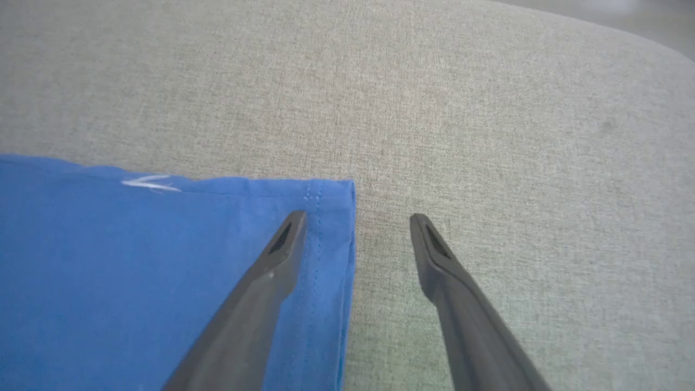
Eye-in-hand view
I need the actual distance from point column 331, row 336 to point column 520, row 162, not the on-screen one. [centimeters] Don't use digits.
Twelve centimetres.
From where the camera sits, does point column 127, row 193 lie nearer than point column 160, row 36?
Yes.
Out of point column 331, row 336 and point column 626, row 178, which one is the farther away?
Point column 626, row 178.
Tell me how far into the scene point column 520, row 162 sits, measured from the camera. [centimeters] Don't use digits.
Fourteen centimetres.
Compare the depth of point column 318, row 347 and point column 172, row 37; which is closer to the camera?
Point column 318, row 347.
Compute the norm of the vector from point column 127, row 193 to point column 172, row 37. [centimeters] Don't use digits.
Ten centimetres.
